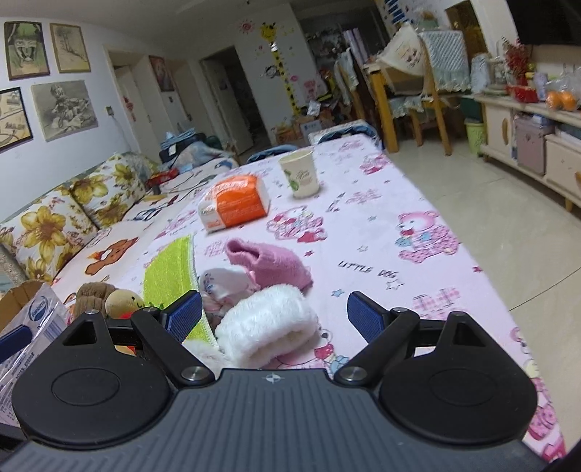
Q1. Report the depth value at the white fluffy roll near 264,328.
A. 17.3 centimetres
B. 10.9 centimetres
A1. A

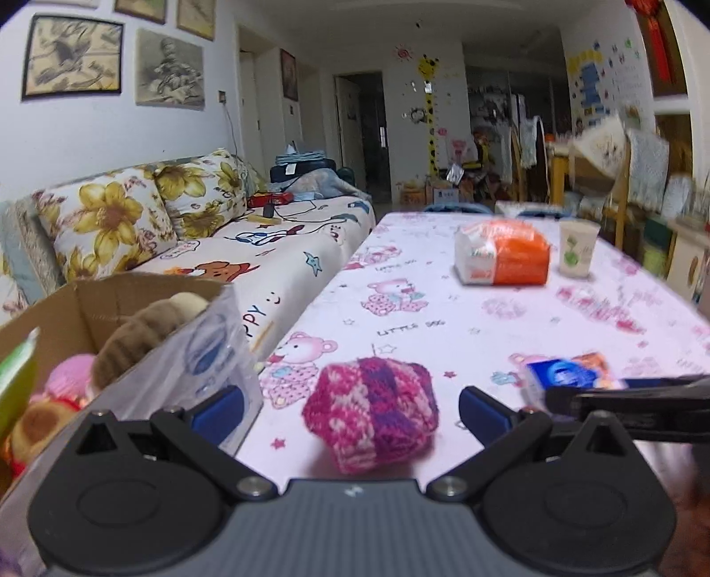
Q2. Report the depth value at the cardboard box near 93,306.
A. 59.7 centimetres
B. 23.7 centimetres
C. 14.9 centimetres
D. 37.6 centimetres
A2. B

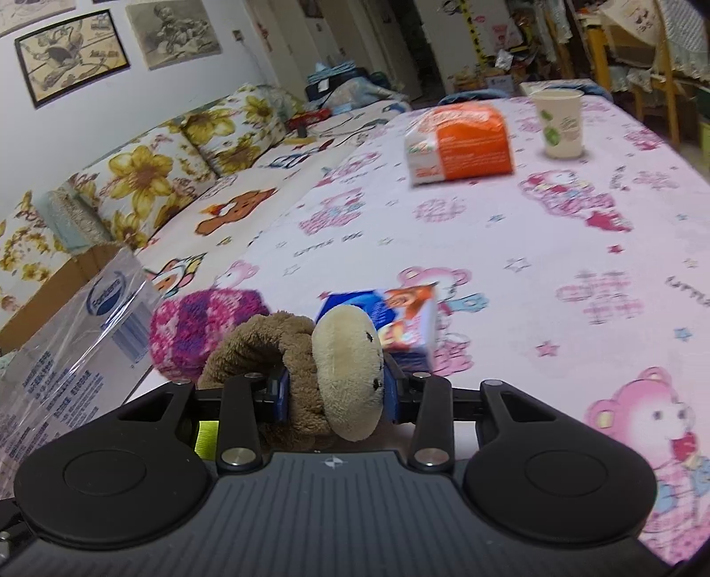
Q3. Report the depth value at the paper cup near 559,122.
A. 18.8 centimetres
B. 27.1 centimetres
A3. B

